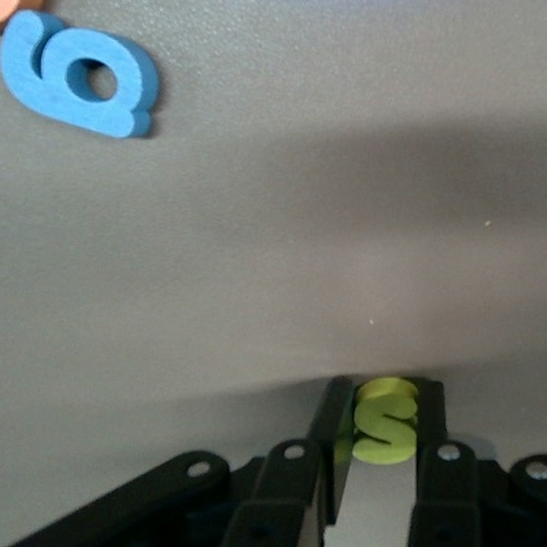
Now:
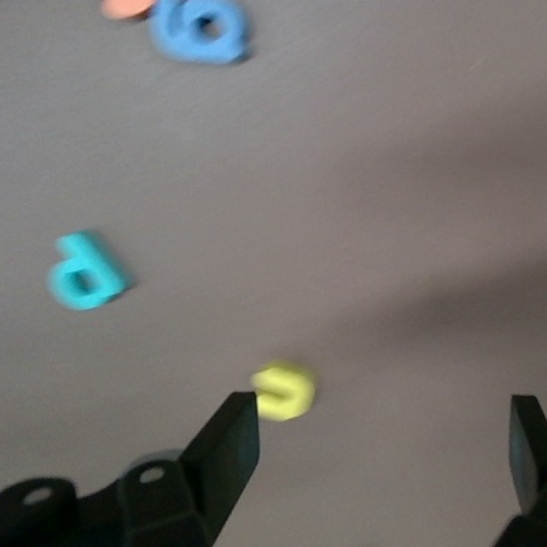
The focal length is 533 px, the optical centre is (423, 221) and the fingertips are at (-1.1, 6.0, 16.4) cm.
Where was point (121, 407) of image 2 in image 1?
out of view
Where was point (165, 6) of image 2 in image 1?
[29, 28]
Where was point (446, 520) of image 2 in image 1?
out of view
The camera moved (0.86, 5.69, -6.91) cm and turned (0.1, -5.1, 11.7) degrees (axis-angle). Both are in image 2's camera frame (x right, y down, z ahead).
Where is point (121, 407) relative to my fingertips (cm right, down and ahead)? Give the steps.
In image 1: out of view, so can't triangulate
Depth by eye ≈ 25.1 cm
Right of the camera ≈ -14.4 cm
Down from the camera ≈ 8.9 cm
From the fingertips = (right, down, depth) − fingertips = (-14.4, 8.9, 25.1) − (-1.1, 6.0, 16.4) = (-13.3, 2.9, 8.7) cm
Between the fingers? no
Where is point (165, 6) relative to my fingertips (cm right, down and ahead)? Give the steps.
In image 1: (29, 28)
Lens distortion: small
Corrected for the turn = (29, 28) rotated by (-0.1, 5.1, -11.7) degrees = (70, 115)
Shift in y = 115 − 6 = 109 px
Pixels from centre = 115 − 221 = -106 px
Depth = (focal length × move down − pixels from centre × move ahead) / shift = (533 × 5.69 − (-106) × (-6.91)) / 109 = (3032.77 − 732.46) / 109 = 2300.31 / 109 = 21.1 cm
Right of the camera = (x − centre x) × depth / focal length = (165 − 423) × 21.1 / 533 = -10.2 cm
Down from the camera = (y − centre y) × depth / focal length = (6 − 221) × 21.1 / 533 = -8.5 cm
From the fingertips = (right, down, depth) − fingertips = (-10.2, -8.5, 21.1) − (-1.1, 6.0, 16.4) = (-9.1, -14.5, 4.7) cm
Between the fingers? no
